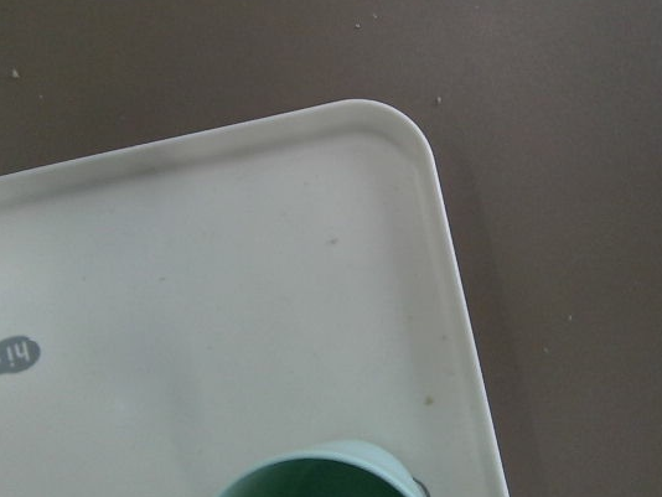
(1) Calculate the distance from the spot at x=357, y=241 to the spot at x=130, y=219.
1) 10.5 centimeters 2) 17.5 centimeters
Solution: 1)
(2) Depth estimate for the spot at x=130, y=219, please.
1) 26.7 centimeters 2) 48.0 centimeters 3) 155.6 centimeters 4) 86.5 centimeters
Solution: 1)
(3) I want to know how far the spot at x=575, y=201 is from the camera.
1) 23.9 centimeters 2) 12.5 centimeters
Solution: 1)
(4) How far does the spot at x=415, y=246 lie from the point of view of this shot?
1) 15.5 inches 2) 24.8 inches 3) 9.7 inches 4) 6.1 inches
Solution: 3)
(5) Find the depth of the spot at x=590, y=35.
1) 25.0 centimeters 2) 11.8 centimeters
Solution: 1)
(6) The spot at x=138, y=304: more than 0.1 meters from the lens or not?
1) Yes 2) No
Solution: 1)
